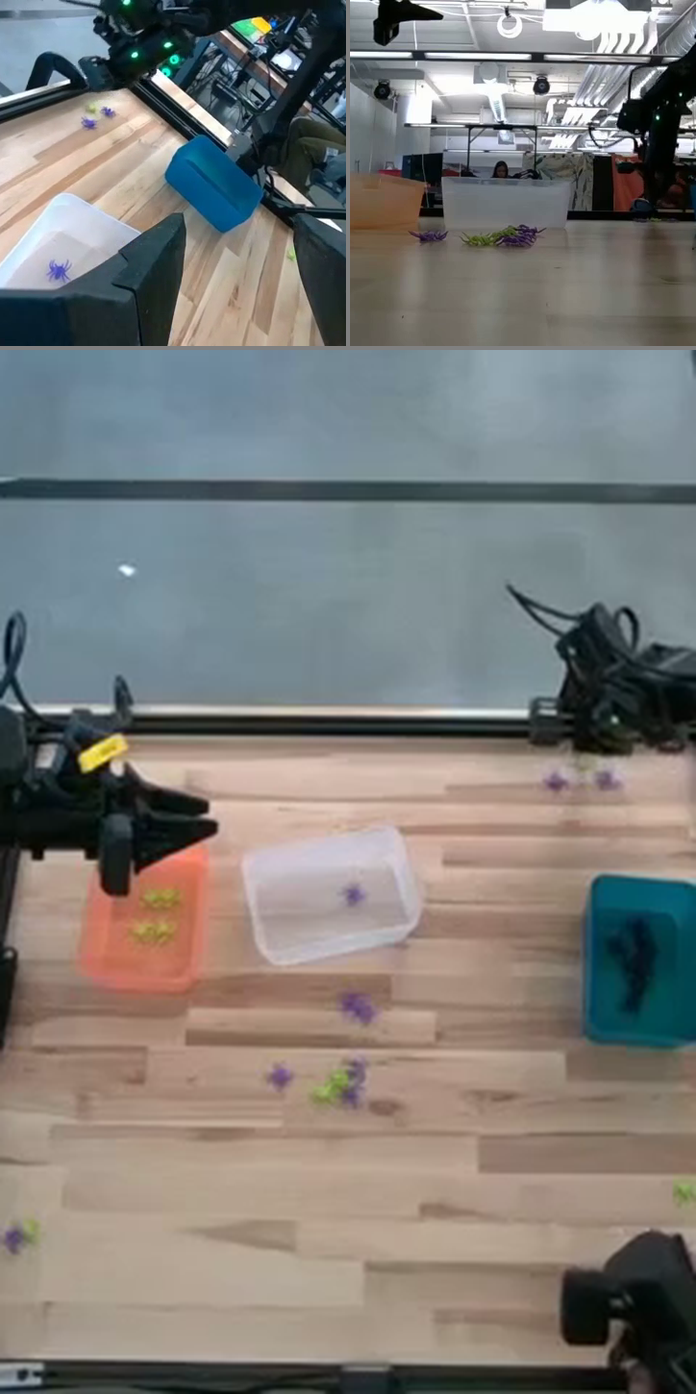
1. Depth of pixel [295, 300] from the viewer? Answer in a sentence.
The distance between the camera and pixel [295, 300] comes out to 57.8 cm.
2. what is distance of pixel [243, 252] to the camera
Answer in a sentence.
The distance between the camera and pixel [243, 252] comes out to 59.6 cm.
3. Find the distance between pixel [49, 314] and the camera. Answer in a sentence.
Relative to the camera, pixel [49, 314] sits at a depth of 3.7 cm.
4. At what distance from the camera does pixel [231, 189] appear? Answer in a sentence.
Measured from the camera, pixel [231, 189] is 66.7 cm away.
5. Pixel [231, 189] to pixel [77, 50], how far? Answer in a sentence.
The vector from pixel [231, 189] to pixel [77, 50] has a length of 215.0 cm.
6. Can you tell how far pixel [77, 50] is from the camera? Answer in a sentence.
The range from the camera to pixel [77, 50] is 241.4 cm.
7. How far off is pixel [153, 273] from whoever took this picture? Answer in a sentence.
Pixel [153, 273] lies at roughly 6.8 cm from the camera.
